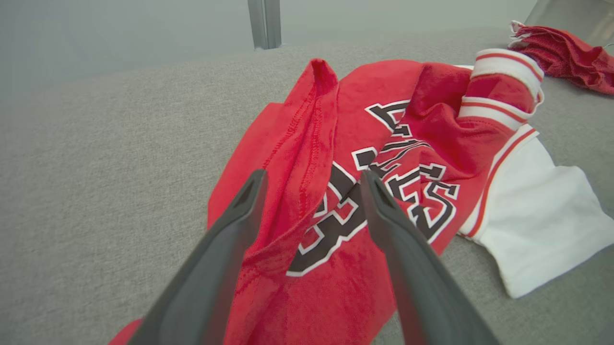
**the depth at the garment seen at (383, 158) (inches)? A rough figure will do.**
about 7 inches

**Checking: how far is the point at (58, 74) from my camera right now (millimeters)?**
about 506 millimeters

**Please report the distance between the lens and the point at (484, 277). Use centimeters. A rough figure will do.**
about 15 centimeters

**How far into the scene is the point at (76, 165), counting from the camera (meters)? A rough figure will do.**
about 0.19 meters

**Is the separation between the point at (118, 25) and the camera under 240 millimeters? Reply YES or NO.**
NO

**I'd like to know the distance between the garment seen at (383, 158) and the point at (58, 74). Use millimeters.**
about 738 millimeters

